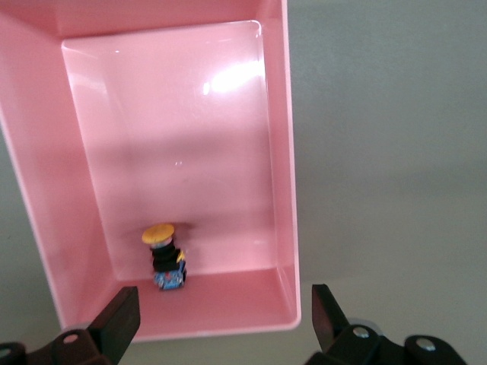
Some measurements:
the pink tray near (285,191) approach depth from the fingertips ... 13.0 cm
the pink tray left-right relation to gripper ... right
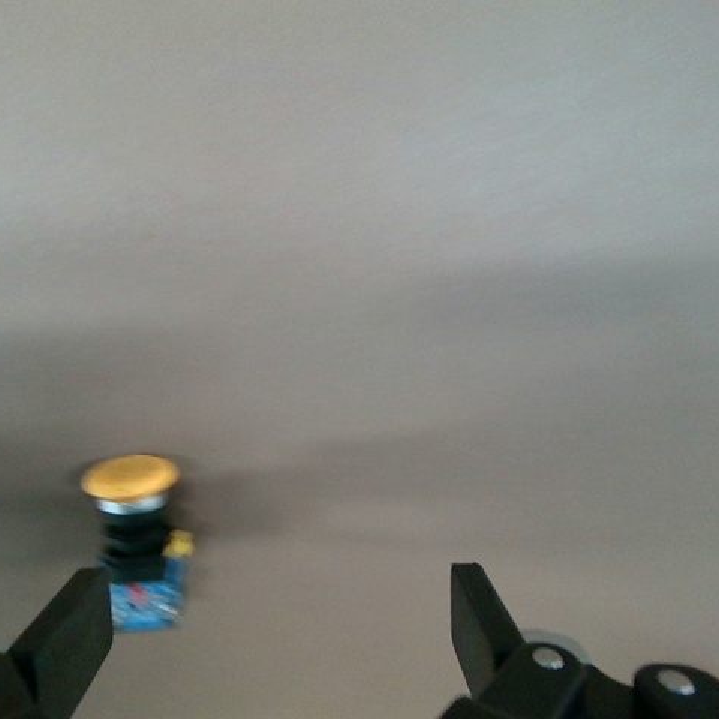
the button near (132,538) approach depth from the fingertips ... 11.0 cm
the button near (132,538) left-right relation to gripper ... left
